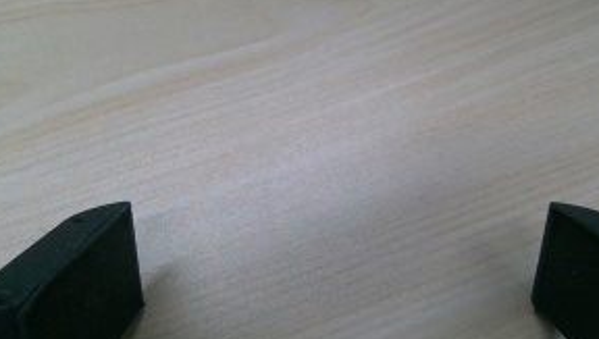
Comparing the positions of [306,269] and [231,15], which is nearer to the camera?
[306,269]

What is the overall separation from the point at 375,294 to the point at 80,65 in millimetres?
123

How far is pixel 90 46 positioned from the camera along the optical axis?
160mm

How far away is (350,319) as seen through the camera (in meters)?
0.116

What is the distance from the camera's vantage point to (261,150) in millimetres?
141

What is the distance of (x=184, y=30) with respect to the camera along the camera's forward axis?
0.166 m

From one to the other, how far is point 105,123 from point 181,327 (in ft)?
0.243

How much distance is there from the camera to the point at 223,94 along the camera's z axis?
0.152 meters

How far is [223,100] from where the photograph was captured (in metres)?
0.151

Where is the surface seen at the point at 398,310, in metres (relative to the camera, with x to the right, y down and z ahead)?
(0.026, 0.038, 0.117)

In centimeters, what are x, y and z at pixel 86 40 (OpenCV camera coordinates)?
(-7.5, -4.5, 16.2)

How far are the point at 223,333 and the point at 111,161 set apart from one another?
63mm

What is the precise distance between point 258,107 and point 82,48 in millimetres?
67

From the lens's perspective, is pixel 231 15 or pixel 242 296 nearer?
pixel 242 296

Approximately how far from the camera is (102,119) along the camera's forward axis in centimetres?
14.4

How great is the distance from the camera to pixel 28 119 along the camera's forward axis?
14.5cm

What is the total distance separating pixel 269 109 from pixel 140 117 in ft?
0.135

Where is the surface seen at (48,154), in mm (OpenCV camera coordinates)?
(-77, -4, 138)

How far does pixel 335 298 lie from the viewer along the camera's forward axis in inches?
4.67

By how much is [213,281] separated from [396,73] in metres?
0.093
